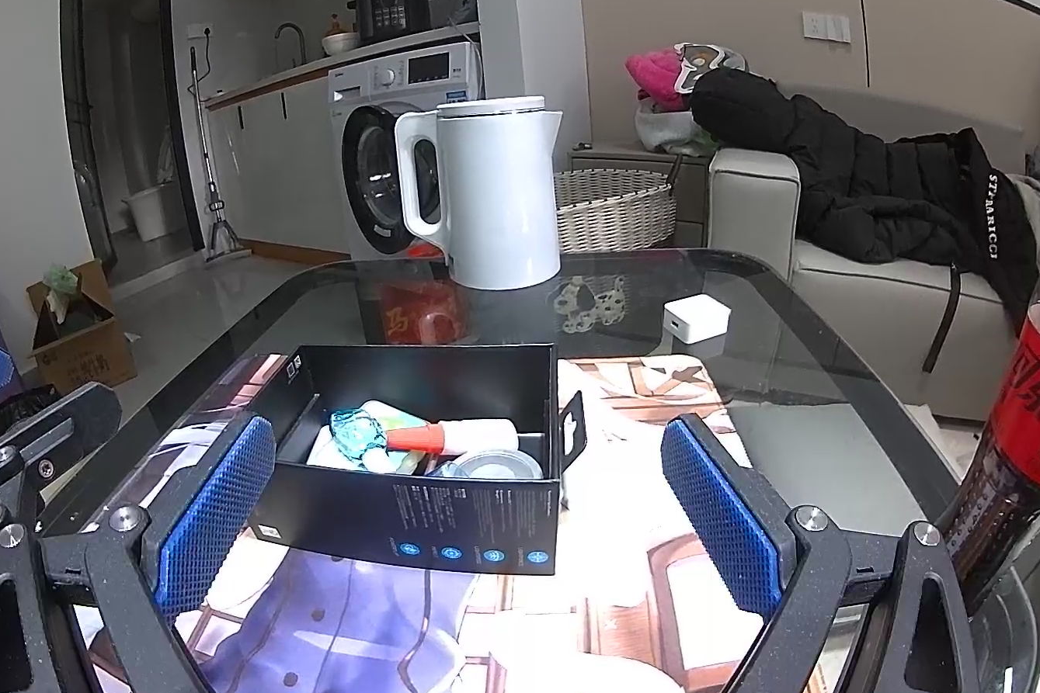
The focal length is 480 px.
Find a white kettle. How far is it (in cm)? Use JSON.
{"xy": [495, 233], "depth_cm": 55.7}
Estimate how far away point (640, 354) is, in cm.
40.6
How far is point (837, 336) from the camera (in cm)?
37.7
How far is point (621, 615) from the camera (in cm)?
18.0
